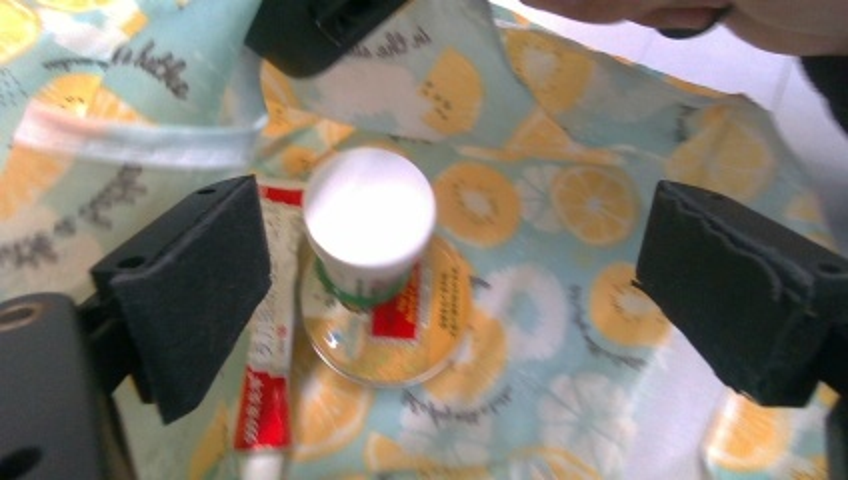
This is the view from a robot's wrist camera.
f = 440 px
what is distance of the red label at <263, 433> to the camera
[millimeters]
156 millimeters
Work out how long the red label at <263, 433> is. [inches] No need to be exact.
1 inch
